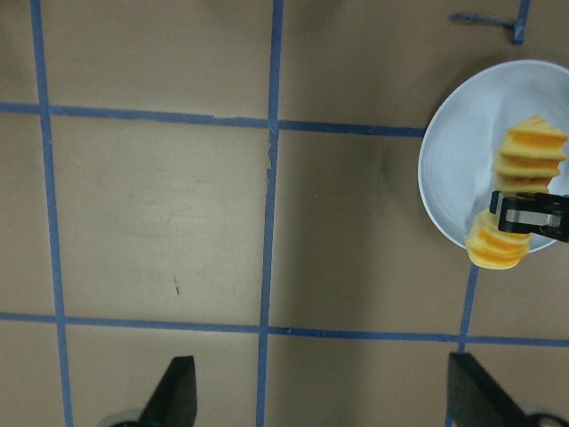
(1) What's the straight-line gap from fingertip to the bread @ x=524, y=187 in centimetres?
Solution: approximately 31.3 cm
